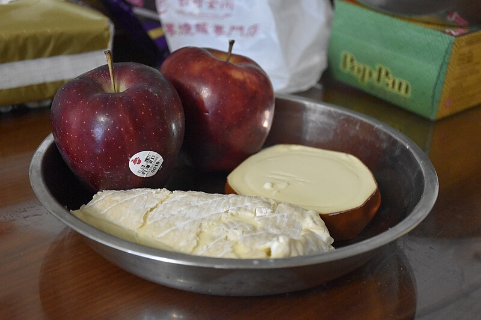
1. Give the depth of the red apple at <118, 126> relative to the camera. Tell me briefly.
About 17.9 inches from the camera.
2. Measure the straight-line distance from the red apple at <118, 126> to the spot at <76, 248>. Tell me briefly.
~3.0 inches
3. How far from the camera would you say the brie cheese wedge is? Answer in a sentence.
I'd say 16.7 inches.
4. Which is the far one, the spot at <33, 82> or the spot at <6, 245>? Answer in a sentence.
It's the spot at <33, 82>.
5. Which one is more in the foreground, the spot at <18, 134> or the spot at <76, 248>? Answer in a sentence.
The spot at <76, 248> is nearer.
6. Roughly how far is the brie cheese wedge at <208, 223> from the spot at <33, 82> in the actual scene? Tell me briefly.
roughly 10.4 inches
